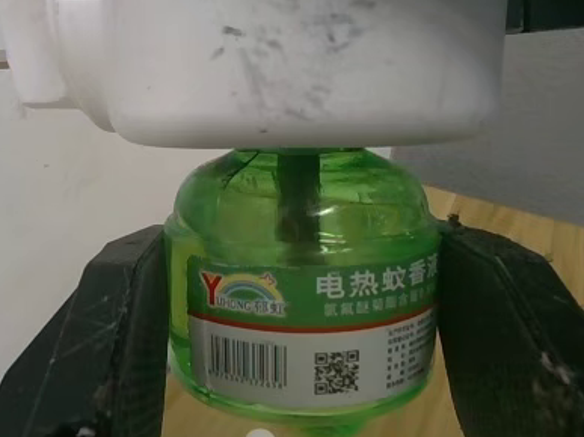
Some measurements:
Point (x=442, y=338) — depth? Round it.
Answer:
9 centimeters
Could you estimate how far point (x=459, y=116) is from the camera? Round it.
Answer:
7 centimeters
Would point (x=39, y=178) be farther from the viewpoint than point (x=287, y=143)? Answer yes or no.
Answer:
yes
need distance the green liquid bottle located at (x=301, y=285) to point (x=86, y=51)
Round it.
Answer:
4 centimeters
What distance separates point (x=39, y=178) from point (x=459, y=116)? Round it.
Answer:
25 centimeters
